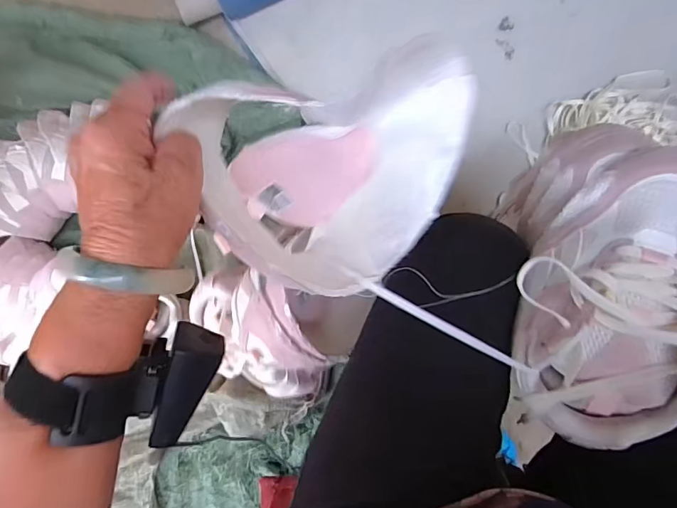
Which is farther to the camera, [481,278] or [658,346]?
[481,278]

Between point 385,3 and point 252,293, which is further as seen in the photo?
point 385,3

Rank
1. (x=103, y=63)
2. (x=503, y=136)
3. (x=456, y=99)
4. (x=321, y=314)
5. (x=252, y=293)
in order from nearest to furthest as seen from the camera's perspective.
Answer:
(x=456, y=99) → (x=252, y=293) → (x=321, y=314) → (x=503, y=136) → (x=103, y=63)

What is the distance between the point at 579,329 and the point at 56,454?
1.010ft

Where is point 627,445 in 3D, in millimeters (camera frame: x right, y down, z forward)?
(197, 130, 299)

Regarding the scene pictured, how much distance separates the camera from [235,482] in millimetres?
747

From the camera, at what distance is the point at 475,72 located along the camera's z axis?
0.765 metres

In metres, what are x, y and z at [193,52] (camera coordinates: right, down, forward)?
(-0.264, -0.366, 0.799)

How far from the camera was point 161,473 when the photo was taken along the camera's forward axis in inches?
30.33

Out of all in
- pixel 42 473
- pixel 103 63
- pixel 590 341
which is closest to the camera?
pixel 42 473

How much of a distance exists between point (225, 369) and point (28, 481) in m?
0.376

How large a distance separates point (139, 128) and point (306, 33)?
26.22 inches

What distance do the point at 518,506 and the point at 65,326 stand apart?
328mm

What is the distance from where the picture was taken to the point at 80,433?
0.210 metres

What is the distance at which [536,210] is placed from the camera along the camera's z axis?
0.394m

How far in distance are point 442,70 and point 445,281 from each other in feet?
1.710

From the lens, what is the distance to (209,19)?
0.804 m

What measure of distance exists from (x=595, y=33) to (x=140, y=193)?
2.763 ft

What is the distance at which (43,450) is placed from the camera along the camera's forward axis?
0.204 m

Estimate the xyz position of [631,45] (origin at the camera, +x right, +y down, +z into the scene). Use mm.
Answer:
(495, -353, 745)

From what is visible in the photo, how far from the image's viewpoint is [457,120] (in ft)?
0.902

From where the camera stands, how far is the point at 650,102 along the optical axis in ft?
2.407

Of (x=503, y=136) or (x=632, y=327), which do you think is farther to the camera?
(x=503, y=136)
